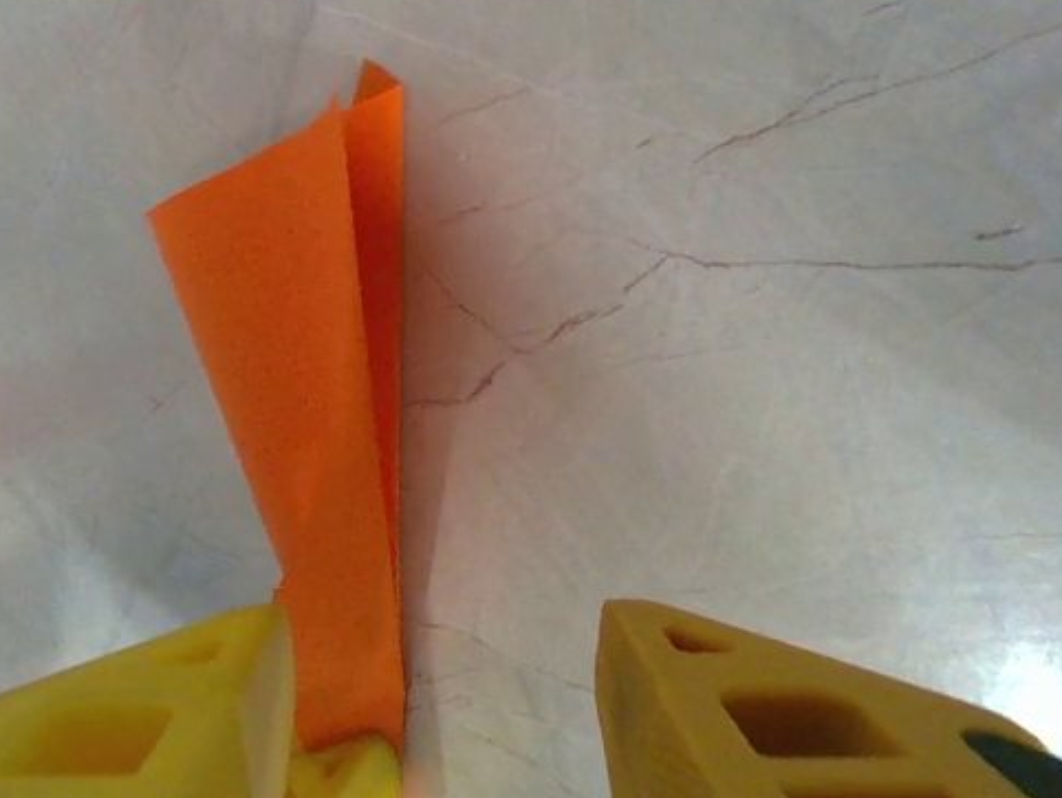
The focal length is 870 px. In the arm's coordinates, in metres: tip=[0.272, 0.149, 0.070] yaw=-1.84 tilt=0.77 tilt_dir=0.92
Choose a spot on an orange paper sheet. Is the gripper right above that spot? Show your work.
Orange paper sheet: pixel (285, 250)
Going straight down, the gripper lands at: (697, 486)
Offset right in the image ≈ -0.075 m
Offset up in the image ≈ 0.035 m
Image right, in the arm's axes = (cos(yaw), sin(yaw)) = (cos(-1.84), sin(-1.84)) = (-0.266, -0.964)
Image up, in the arm's axes = (-sin(yaw), cos(yaw)) = (0.964, -0.266)
Move = offset right × image right + offset up × image up = -0.075 × (-0.266, -0.964) + 0.035 × (0.964, -0.266) = (0.054, 0.063) m
Target = tip + move = (0.272, 0.149) + (0.054, 0.063) = (0.326, 0.212) m
Length of the move = √(0.054² + 0.063²) = 0.083 m
Lined up (within 0.02 m)? 0.083 ≥ 0.02, so no
